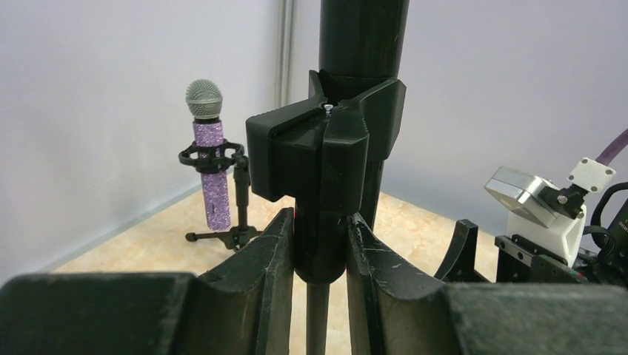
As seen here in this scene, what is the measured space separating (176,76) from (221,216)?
28.3 cm

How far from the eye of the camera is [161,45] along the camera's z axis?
0.55 m

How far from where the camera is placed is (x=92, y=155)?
0.51 meters

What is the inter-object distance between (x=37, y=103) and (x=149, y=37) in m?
0.19

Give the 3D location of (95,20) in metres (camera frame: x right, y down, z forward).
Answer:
(-0.317, -0.223, 0.449)

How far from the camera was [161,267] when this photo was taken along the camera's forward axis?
509 mm

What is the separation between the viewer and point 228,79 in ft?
2.31

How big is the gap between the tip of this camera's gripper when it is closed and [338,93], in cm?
5.7

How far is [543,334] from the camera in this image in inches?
1.16

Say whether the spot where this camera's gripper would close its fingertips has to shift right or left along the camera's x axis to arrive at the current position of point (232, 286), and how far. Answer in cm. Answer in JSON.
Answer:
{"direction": "left", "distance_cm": 1.8}

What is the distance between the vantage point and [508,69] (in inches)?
23.47

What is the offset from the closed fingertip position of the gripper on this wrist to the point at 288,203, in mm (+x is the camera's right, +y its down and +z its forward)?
(-66, 35, 538)

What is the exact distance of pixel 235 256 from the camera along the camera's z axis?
0.302ft

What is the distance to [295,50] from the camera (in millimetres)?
811

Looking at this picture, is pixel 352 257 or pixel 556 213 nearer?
pixel 352 257

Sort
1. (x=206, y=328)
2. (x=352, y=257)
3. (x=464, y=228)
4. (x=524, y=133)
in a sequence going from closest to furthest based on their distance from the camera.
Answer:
(x=206, y=328)
(x=352, y=257)
(x=464, y=228)
(x=524, y=133)

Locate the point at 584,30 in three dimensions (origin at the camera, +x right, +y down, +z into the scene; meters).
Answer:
(0.436, -0.241, 0.520)

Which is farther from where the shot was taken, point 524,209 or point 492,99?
point 492,99

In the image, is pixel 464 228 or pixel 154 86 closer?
pixel 464 228

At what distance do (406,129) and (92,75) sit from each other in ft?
2.00

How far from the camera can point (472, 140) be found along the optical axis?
2.231ft

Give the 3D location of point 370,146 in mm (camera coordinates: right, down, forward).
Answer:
(21, -13, 132)

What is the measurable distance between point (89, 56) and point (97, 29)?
0.04 meters

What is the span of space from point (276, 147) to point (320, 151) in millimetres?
14

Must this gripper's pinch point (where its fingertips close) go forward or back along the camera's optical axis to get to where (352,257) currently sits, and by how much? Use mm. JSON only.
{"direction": "back", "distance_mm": 46}

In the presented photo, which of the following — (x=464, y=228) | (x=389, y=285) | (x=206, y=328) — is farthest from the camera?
(x=464, y=228)

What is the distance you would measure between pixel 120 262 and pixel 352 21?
0.54m
